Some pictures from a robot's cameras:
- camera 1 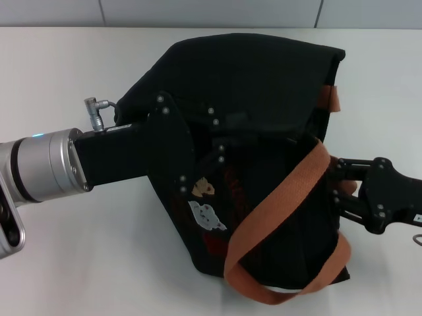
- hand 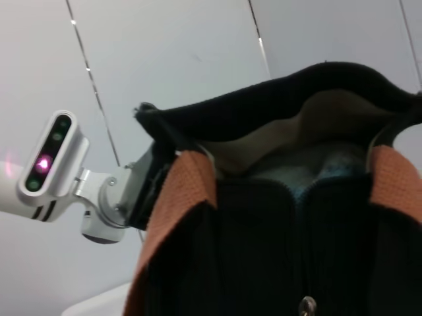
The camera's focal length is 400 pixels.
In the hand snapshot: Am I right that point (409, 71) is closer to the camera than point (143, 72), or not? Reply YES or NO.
YES.
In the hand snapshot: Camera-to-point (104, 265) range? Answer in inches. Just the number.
33.9
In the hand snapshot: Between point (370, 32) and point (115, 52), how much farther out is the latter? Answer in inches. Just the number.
7.1
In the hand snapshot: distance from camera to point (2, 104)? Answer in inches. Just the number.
31.7
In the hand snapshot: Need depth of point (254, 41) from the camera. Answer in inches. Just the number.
39.2
